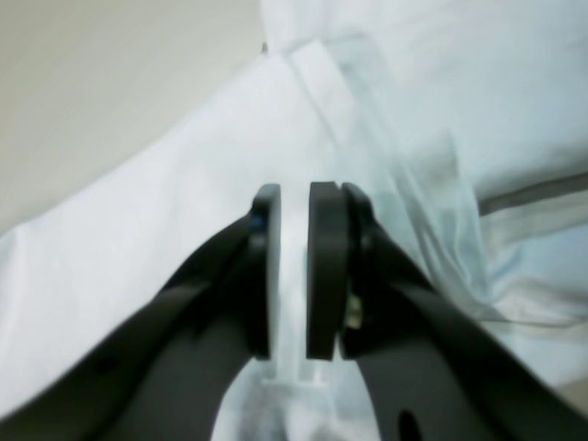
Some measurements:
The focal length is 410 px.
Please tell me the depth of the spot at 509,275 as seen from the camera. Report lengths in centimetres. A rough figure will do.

16 centimetres.

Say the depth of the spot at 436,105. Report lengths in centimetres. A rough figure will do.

17 centimetres.

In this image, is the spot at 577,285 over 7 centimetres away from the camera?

Yes.

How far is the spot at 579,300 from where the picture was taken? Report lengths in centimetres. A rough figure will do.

16 centimetres.

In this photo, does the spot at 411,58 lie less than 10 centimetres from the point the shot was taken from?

No.

